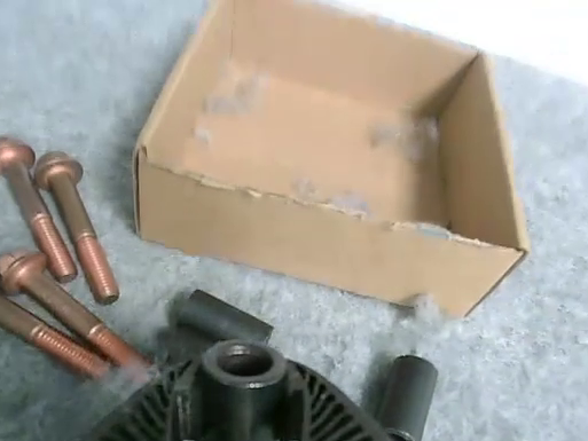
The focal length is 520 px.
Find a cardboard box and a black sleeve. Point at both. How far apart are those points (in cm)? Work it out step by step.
Cardboard box: at (291, 241), depth ≈ 20.5 cm
Black sleeve: at (236, 440), depth ≈ 11.2 cm
Difference in the image plane ≈ 5.2 cm
Depth difference = 20.5 − 11.2 = 9.3 cm
Straight-line distance = √(difference in the image plane² + depth difference²) = √(5.2² + 9.3²) = 10.7 cm
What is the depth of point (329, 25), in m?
0.291
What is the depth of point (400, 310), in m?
0.230
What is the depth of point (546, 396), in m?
0.219
